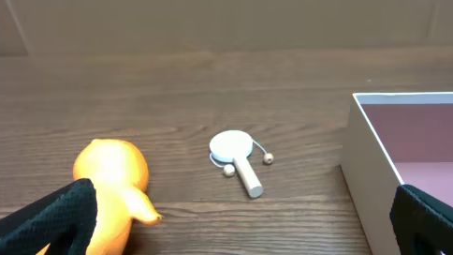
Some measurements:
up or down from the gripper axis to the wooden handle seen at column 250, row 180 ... down
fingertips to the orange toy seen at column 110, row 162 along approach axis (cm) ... 14
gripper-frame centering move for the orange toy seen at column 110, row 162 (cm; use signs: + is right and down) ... -12, 10
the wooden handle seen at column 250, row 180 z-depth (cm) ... 30
